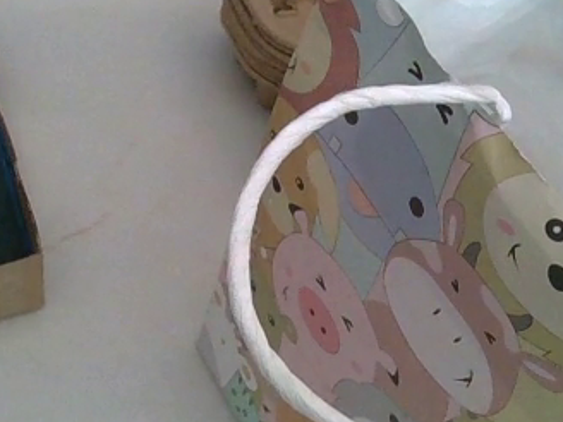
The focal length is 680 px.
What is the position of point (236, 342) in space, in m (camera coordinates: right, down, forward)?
(-0.022, 0.066, 0.339)

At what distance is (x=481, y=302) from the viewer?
17.4cm

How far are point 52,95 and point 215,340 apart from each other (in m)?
0.22

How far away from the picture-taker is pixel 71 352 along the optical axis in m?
0.37

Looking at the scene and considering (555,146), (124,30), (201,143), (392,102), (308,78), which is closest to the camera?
(392,102)

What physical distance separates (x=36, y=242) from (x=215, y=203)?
14.0 centimetres

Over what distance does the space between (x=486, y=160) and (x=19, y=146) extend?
351 millimetres

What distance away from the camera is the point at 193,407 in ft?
1.22

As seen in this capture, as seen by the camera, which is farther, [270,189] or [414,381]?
[270,189]

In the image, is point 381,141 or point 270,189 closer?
point 381,141

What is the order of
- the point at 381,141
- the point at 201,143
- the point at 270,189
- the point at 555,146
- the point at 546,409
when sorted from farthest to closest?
the point at 201,143, the point at 555,146, the point at 270,189, the point at 381,141, the point at 546,409

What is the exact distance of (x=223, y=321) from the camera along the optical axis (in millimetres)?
348

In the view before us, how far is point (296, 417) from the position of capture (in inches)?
11.38

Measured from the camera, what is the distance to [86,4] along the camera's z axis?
0.53 m

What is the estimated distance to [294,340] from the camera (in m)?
0.27

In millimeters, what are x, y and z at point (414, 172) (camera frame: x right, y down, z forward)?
(37, -11, 184)

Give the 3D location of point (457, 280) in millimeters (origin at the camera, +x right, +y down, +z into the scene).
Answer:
(48, 19, 179)

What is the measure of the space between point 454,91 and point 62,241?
1.017 ft

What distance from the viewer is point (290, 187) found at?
23.8 cm

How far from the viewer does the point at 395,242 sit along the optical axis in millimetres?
197

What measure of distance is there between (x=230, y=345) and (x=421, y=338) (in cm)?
16.6

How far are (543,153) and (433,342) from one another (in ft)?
0.44

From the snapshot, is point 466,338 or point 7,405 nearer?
point 466,338
